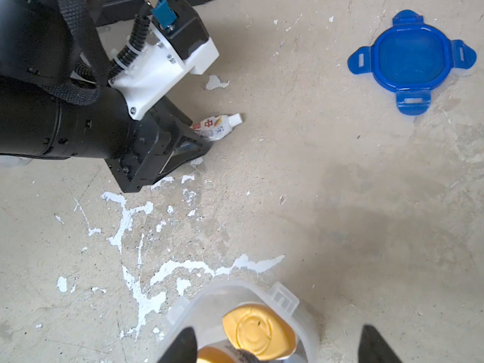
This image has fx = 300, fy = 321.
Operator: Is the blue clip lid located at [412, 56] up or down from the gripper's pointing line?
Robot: Up.
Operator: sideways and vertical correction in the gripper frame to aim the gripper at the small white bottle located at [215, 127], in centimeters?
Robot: 7.2 cm left, 2.7 cm down.
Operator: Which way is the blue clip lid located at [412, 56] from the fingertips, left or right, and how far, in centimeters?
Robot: 14.9 cm right.
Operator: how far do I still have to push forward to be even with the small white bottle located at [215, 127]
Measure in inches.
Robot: 10.9 in.
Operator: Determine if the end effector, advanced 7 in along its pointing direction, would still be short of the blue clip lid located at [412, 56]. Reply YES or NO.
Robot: YES.
